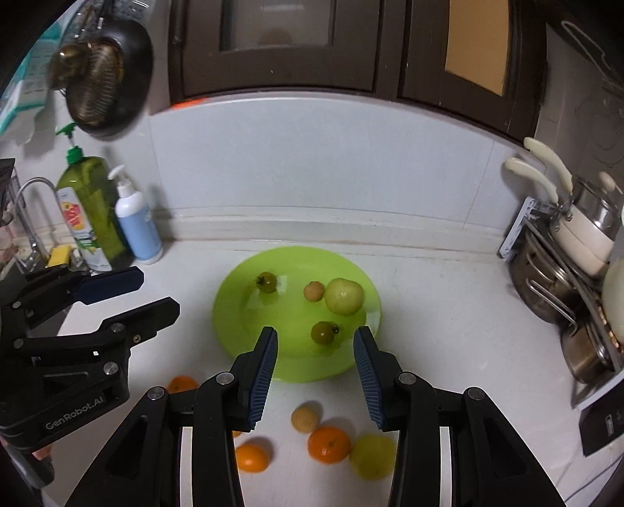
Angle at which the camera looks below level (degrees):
40 degrees
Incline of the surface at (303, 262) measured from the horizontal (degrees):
22 degrees
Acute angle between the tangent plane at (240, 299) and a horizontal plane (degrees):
23 degrees
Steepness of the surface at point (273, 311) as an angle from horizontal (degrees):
1 degree
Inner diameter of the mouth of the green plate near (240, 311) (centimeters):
20 centimeters
